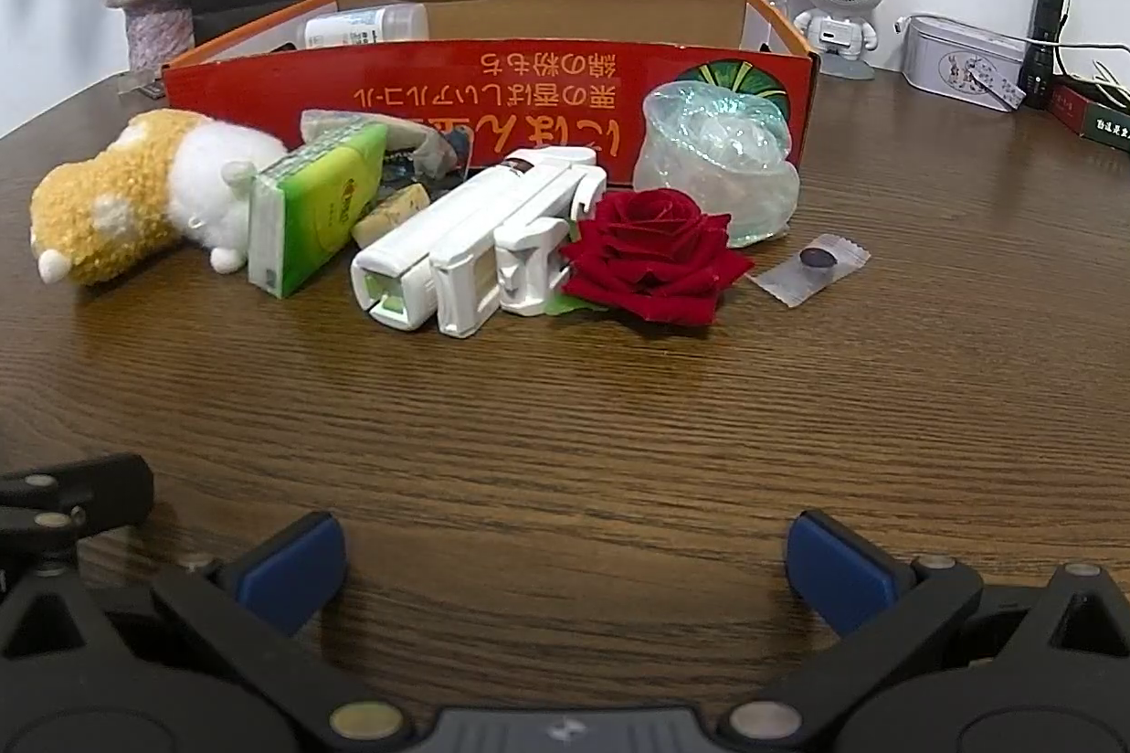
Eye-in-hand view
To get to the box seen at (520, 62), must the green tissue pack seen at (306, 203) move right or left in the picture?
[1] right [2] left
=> 1
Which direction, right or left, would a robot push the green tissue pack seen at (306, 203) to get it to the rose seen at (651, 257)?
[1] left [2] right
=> 2
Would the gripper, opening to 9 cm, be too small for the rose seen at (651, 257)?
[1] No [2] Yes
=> 1
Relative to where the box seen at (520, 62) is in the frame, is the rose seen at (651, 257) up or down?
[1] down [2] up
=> 1
